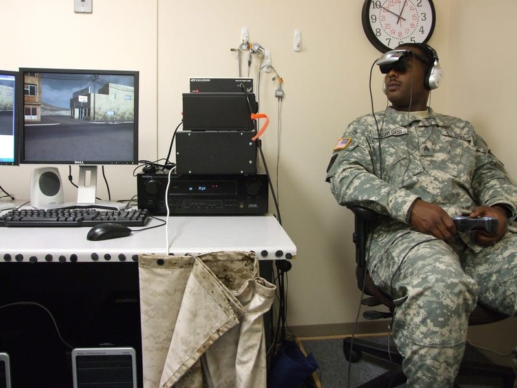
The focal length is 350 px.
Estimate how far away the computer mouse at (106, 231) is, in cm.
91.6
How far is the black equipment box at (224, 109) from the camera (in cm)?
120.3
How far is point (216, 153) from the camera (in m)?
1.192
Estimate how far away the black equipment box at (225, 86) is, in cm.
134.8
